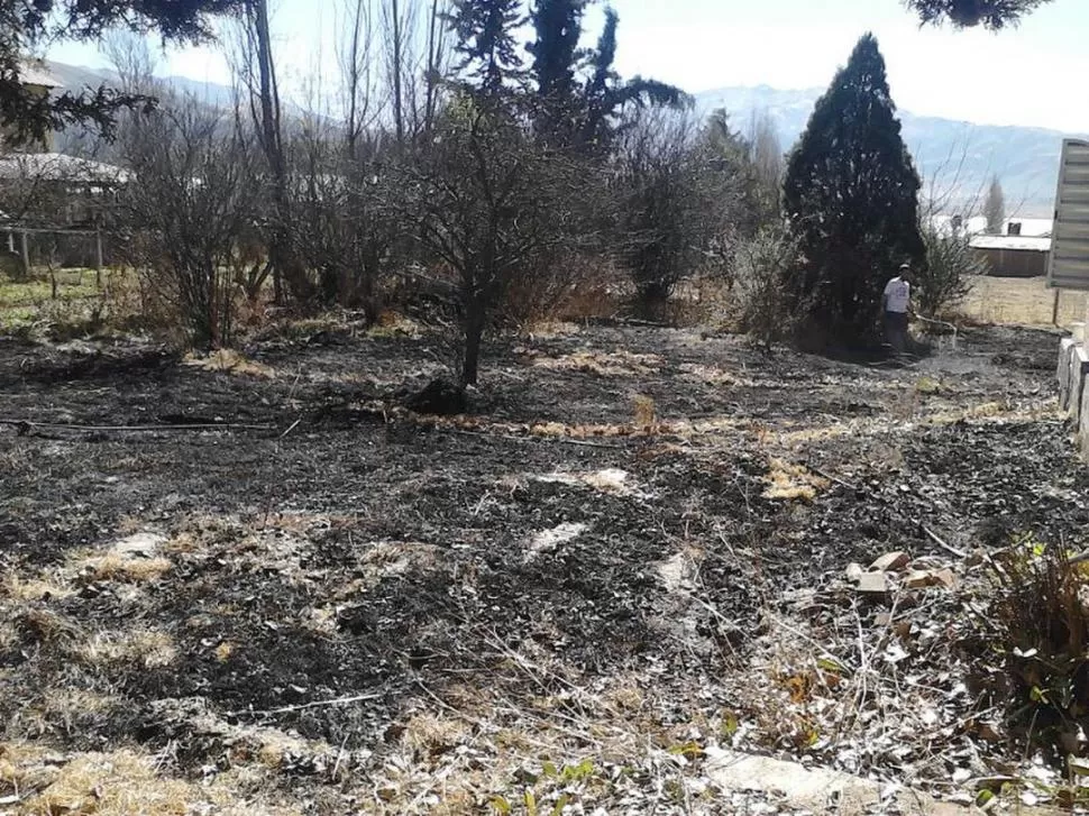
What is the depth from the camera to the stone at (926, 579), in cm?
387.7
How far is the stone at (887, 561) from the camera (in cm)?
419.1
